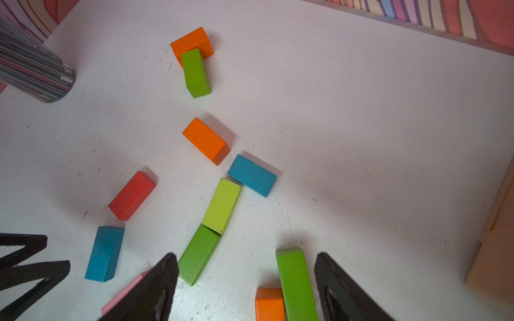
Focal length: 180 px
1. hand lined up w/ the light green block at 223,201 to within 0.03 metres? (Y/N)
N
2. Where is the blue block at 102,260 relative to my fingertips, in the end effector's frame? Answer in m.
left by 0.187 metres / down by 0.121 metres / forward by 0.088 metres
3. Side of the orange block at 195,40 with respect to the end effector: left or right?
left
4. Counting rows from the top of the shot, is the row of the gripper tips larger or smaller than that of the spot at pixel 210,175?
larger
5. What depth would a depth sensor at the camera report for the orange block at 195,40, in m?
approx. 0.288 metres
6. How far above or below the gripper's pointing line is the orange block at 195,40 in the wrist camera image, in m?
up by 0.119 metres
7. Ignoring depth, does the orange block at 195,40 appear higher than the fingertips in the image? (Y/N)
Y
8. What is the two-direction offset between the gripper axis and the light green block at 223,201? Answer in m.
left by 0.033 metres / down by 0.059 metres
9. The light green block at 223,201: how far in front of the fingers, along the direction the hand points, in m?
approx. 0.121 metres
